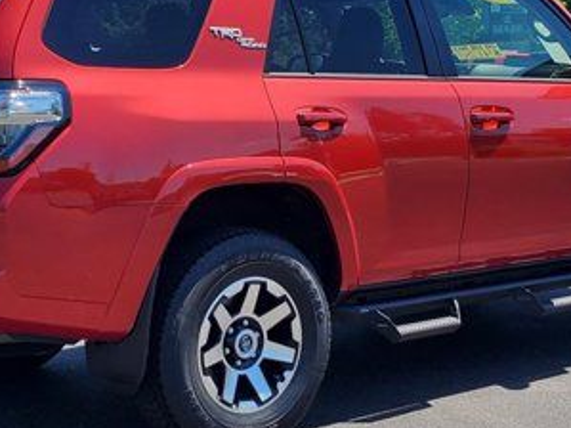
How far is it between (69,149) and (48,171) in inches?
4.1

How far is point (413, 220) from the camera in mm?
4713

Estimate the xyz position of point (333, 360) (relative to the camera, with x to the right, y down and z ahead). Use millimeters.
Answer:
(249, 765, 5791)

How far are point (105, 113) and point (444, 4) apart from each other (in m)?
2.01

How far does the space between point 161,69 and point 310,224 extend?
984 mm

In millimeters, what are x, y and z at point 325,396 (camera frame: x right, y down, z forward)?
(184, 843, 5110)

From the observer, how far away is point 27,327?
3.73m

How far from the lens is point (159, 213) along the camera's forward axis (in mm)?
3873

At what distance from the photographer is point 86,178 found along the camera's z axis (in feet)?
12.1

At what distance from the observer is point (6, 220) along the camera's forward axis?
358cm

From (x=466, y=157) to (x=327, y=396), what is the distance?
4.17 feet

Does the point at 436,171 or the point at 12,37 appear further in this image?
the point at 436,171

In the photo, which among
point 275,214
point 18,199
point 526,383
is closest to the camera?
point 18,199

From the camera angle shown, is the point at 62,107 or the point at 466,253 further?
the point at 466,253

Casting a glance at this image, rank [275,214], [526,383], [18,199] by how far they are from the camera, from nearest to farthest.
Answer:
[18,199]
[275,214]
[526,383]

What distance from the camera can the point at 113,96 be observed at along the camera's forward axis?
3792mm

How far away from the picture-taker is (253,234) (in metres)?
4.24

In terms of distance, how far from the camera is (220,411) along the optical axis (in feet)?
13.6

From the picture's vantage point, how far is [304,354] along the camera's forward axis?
438cm

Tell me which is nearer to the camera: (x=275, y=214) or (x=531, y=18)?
(x=275, y=214)

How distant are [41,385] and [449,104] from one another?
2353mm

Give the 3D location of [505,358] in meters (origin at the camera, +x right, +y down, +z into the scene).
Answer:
(1.14, 0.75, 5.79)

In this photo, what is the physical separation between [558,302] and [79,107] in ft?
8.72
